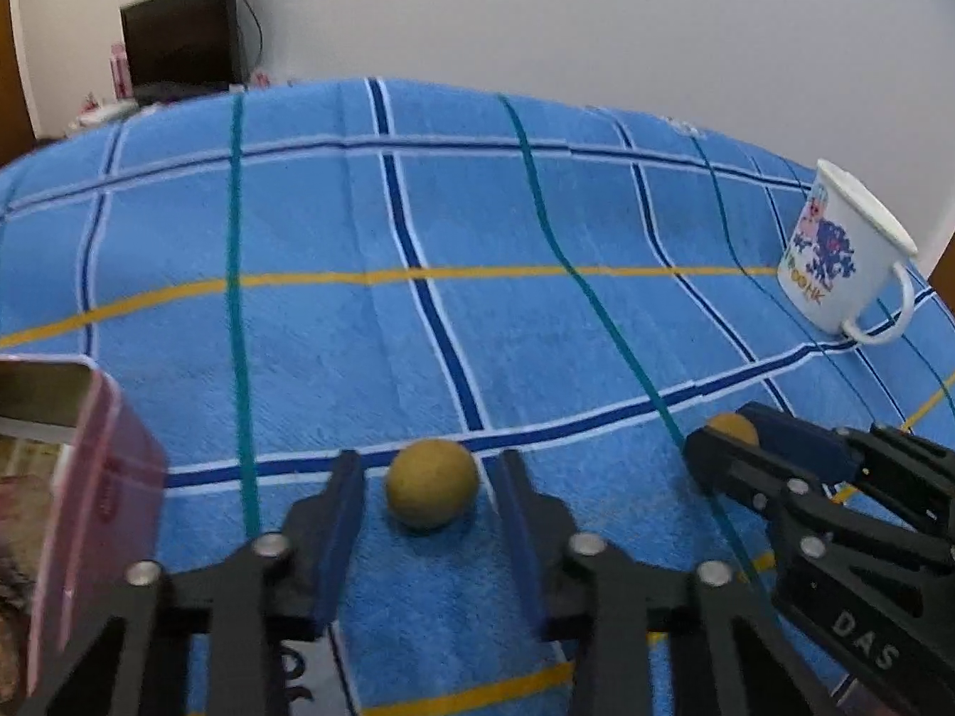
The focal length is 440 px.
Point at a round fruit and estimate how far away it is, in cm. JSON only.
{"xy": [432, 489], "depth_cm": 10.8}
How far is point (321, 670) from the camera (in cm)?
9.0
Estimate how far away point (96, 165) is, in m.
0.173
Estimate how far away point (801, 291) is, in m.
0.218
